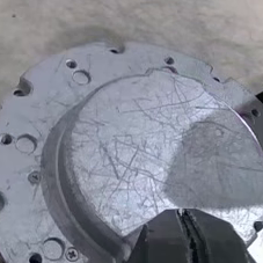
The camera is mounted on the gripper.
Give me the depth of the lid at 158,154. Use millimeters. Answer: 117mm
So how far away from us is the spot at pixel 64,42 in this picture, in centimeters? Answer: 20.8cm
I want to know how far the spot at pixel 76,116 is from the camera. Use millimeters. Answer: 119mm
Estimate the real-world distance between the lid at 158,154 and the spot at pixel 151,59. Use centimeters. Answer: 4.0cm
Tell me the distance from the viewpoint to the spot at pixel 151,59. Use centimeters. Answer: 14.5cm
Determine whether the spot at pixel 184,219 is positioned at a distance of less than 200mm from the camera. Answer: yes
